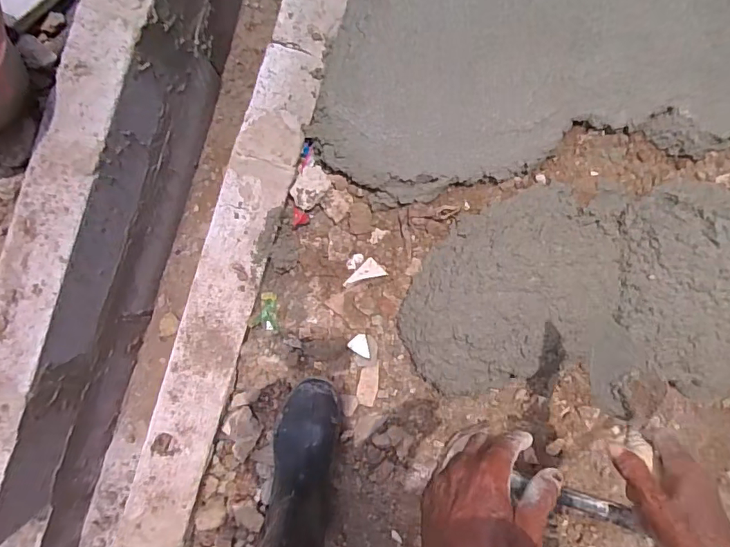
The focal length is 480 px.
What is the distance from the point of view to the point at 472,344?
688 millimetres

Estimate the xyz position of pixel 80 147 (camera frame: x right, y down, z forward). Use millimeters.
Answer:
(-441, -195, 749)

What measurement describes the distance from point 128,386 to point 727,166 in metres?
1.27

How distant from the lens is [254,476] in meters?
0.79

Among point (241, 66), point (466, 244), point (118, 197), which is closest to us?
point (466, 244)

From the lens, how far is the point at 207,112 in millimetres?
1135

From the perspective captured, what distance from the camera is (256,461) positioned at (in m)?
0.78

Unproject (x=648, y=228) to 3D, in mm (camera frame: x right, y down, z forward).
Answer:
(421, -67, 718)

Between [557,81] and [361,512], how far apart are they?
2.429 ft

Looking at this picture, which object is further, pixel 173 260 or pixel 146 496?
pixel 173 260

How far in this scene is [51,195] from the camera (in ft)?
2.48

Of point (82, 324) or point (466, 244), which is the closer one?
point (466, 244)

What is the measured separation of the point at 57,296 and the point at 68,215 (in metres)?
0.13

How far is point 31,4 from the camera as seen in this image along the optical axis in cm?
76.1

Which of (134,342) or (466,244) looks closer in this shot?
(466,244)

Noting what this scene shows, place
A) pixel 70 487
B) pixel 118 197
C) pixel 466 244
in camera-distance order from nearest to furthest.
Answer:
1. pixel 466 244
2. pixel 118 197
3. pixel 70 487

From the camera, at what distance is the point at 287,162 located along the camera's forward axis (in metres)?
0.75

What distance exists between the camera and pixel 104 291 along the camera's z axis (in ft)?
2.93

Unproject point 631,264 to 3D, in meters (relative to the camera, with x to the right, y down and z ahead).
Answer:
(0.397, -0.014, 0.719)

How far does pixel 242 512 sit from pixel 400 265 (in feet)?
1.55

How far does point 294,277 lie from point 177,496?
14.95 inches

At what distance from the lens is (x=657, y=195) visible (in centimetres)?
74.2

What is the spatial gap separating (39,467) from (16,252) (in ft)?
1.27
